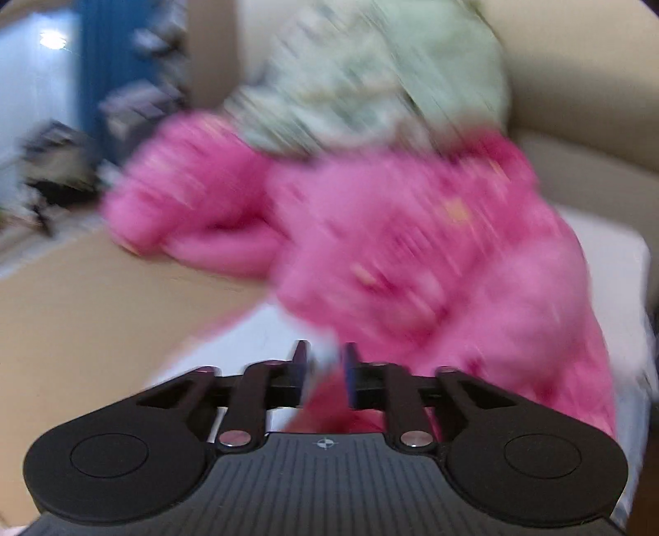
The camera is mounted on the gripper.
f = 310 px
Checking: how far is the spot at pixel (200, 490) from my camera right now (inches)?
Approximately 1.6 inches
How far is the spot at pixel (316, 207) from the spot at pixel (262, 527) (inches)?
Approximately 19.9 inches
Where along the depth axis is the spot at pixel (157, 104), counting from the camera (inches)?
Approximately 62.6 inches
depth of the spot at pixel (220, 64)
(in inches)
Approximately 60.6 inches
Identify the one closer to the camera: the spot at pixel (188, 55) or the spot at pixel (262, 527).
The spot at pixel (262, 527)
